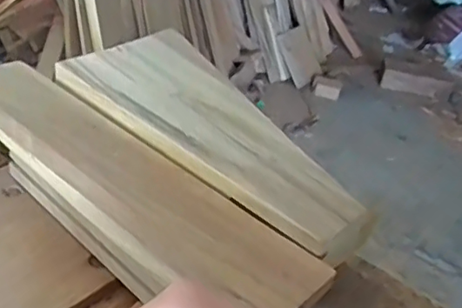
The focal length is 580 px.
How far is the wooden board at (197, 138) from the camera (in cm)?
51.2
